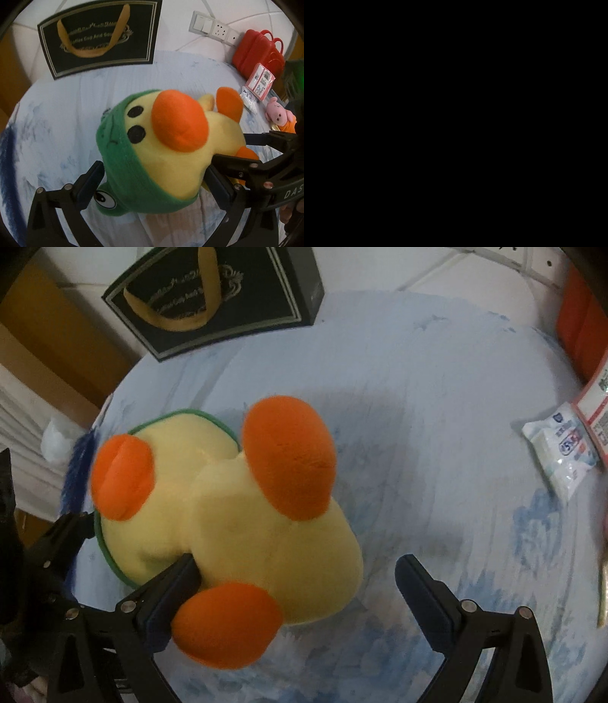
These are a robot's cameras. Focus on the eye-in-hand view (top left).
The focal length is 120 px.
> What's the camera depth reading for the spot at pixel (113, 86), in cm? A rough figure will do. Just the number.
21
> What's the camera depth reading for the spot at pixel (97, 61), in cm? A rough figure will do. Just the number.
22
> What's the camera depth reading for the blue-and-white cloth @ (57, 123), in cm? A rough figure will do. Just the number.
15
